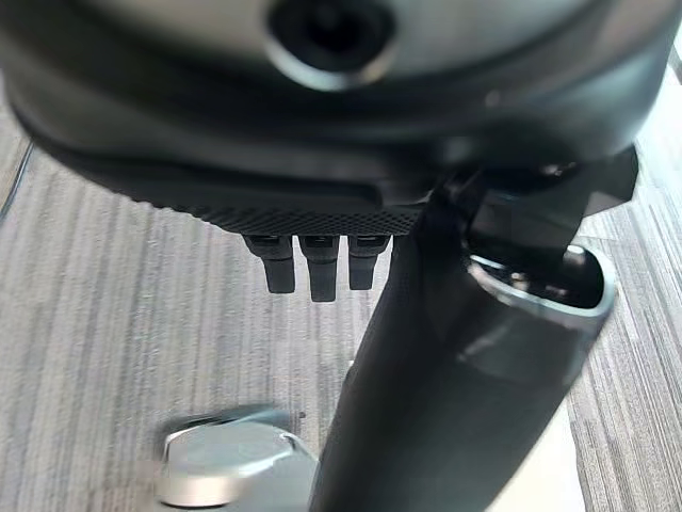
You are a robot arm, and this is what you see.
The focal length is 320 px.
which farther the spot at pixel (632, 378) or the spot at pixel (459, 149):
spot at pixel (632, 378)
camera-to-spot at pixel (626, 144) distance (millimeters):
60
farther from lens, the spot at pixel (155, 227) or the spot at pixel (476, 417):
spot at pixel (155, 227)
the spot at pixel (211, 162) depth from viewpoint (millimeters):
60
